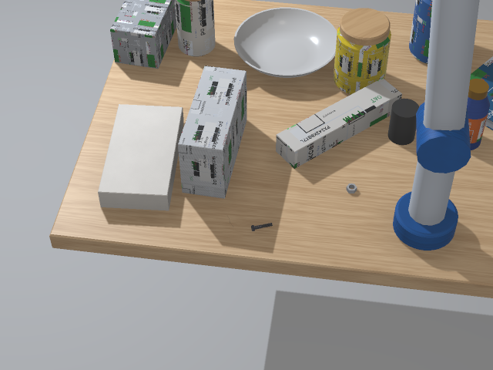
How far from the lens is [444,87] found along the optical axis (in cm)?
105.7

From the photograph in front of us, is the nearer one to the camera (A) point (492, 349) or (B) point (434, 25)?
(B) point (434, 25)

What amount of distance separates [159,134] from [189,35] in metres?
0.207

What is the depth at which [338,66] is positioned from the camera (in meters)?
1.430

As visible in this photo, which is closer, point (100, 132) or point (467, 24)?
point (467, 24)

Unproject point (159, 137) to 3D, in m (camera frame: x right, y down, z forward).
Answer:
(-0.124, -0.068, 1.350)

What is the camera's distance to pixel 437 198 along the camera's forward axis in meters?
1.196

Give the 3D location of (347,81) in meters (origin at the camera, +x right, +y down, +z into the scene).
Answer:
(0.153, -0.157, 1.432)

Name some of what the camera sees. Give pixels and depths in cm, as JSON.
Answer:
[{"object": "box", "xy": [337, 123], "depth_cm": 136.2}]

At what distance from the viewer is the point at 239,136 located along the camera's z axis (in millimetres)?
1366

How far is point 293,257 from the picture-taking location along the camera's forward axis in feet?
4.092

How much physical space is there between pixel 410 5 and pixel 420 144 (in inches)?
61.50

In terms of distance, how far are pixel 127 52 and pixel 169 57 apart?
7.2cm

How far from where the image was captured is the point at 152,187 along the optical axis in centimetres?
128.7

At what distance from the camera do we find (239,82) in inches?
52.38

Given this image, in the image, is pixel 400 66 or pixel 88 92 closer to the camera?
pixel 400 66

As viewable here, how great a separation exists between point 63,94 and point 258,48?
38.16 inches

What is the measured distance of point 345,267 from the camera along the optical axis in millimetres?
1235
